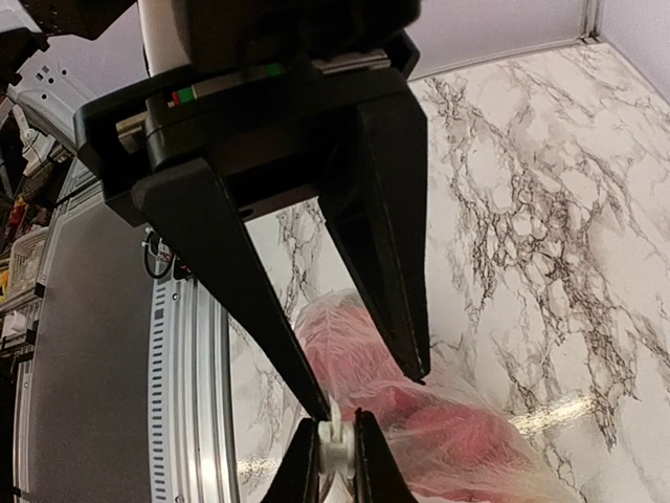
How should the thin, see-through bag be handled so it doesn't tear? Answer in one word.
Gently

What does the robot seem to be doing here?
Handling a clear plastic bag

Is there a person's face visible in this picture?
No, there isn't

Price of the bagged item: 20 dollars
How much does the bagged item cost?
20 dollars

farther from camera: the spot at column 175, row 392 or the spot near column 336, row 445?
the spot at column 175, row 392

